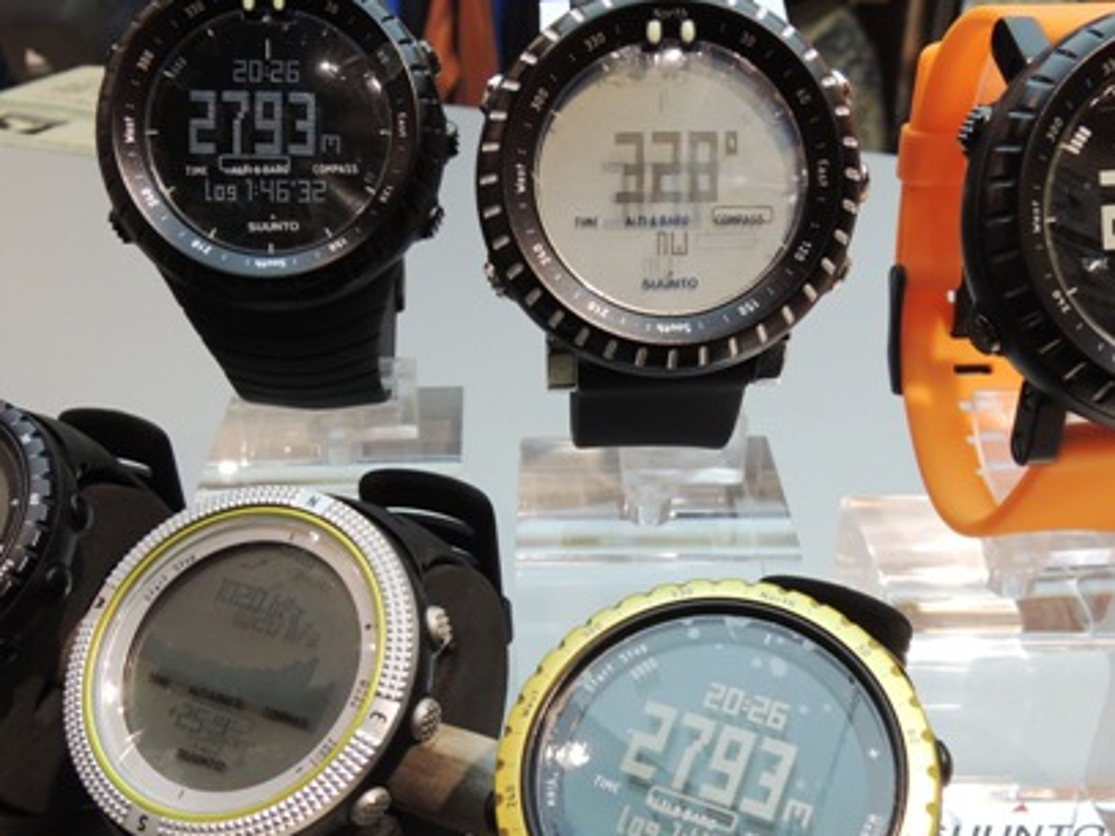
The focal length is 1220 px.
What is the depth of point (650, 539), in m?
0.196
